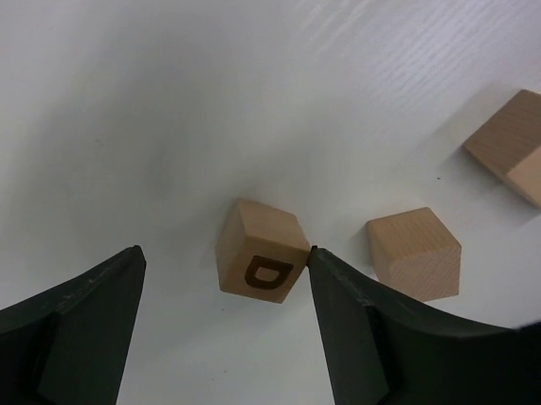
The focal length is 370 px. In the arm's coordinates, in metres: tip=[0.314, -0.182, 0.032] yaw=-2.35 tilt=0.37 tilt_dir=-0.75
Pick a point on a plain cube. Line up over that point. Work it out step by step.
Plain cube: at (414, 252)
Going straight down, the gripper lands at: (224, 256)
Error right in the picture ≈ 0.078 m
Error up in the picture ≈ 0.000 m
Picture right, in the arm's axes = (cos(yaw), sin(yaw)) = (cos(-2.35), sin(-2.35)) = (-0.703, -0.711)
Picture up, in the arm's axes = (-sin(yaw), cos(yaw)) = (0.711, -0.703)
Move = error right · picture right + error up · picture up = 0.078 · (-0.703, -0.711) + 0.000 · (0.711, -0.703) = (-0.055, -0.055) m
Goal = tip + move = (0.314, -0.182) + (-0.055, -0.055) = (0.259, -0.237) m
Distance to move = √((-0.055)² + (-0.055)²) = 0.078 m
Lined up already (within 0.02 m)? 0.078 ≥ 0.02, so no
